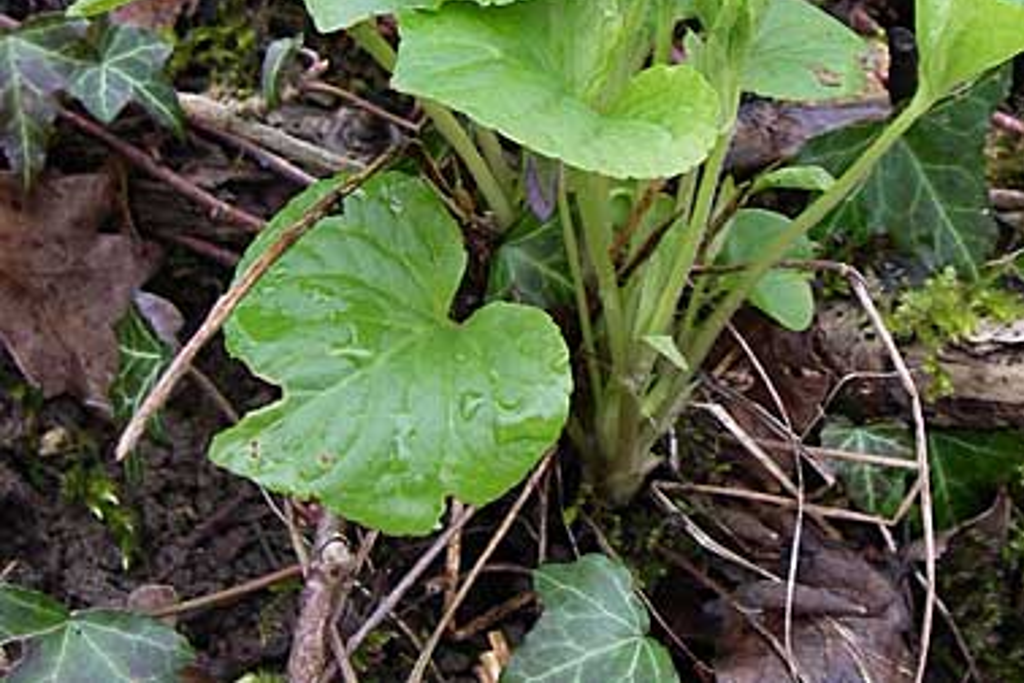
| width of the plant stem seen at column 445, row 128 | 0.4 centimeters |
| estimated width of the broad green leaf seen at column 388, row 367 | 6.1 centimeters |
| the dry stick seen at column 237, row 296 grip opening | 0.3 centimeters |
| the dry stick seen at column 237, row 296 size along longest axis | 7.3 centimeters |
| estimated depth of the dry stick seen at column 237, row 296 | 43.8 centimeters |
